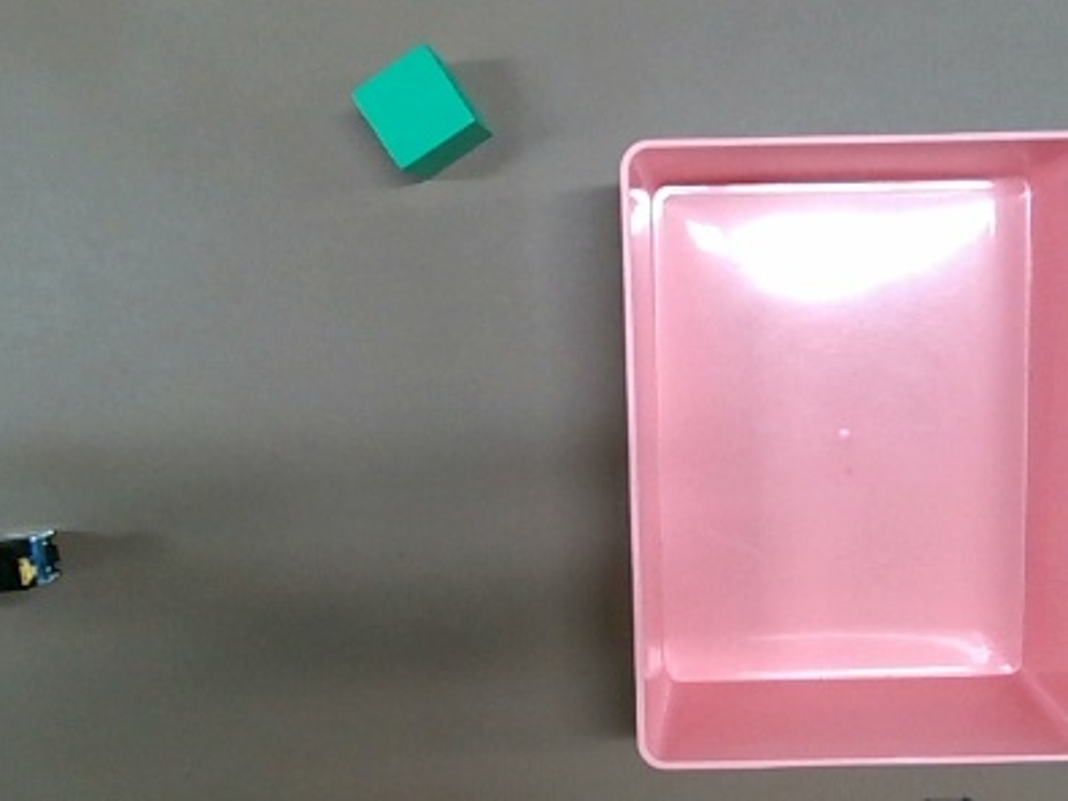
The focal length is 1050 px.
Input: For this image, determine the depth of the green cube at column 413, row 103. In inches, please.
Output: 21.8 inches
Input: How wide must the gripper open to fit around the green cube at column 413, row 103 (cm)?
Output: 5.2 centimetres
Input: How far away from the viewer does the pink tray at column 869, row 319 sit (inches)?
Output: 24.1 inches
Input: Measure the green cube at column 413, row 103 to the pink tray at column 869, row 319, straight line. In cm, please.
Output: 28.1 centimetres
